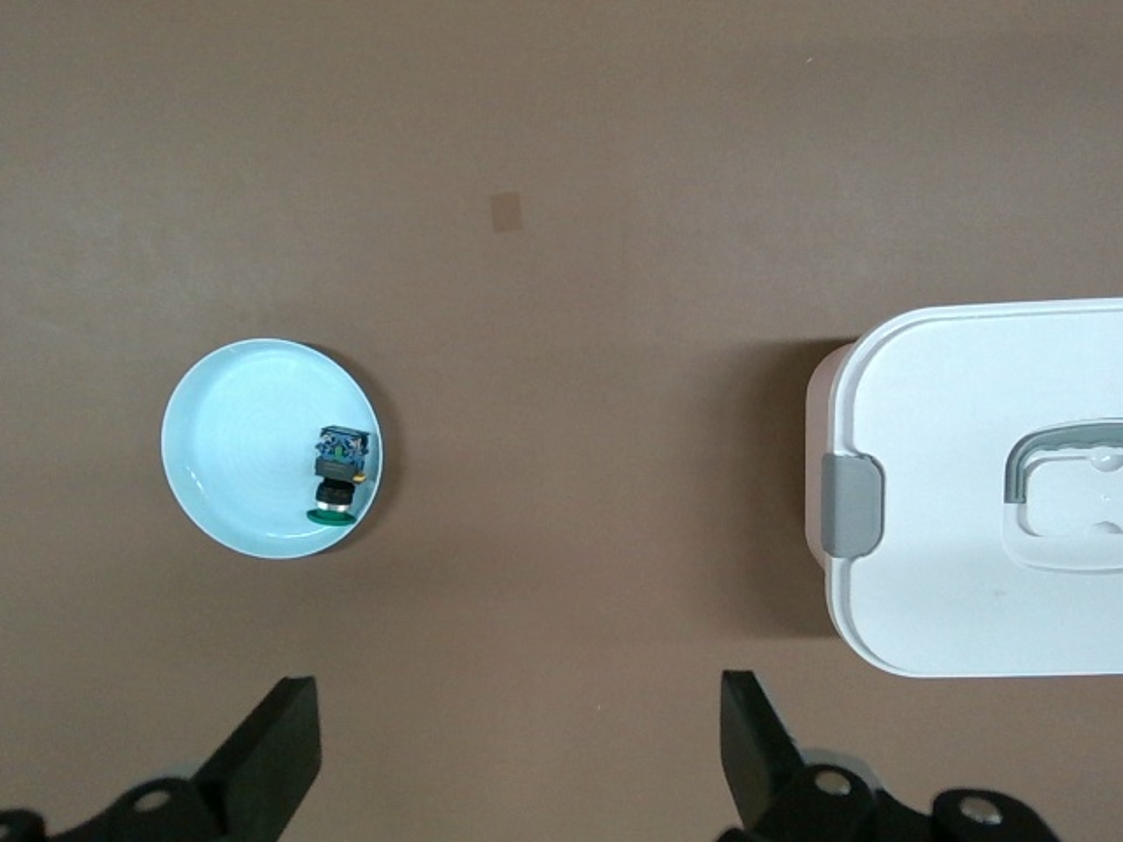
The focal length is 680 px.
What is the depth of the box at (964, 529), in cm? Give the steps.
True size ≈ 23.5 cm
Edge pixels: (964, 306), (964, 677)
Size in the image = 677 - 306 = 371 px
Depth = focal length · true size / size in the image = 680 · 23.5 / 371 = 43.1 cm
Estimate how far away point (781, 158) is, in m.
0.539
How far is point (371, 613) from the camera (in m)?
0.595
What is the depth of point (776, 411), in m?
0.564
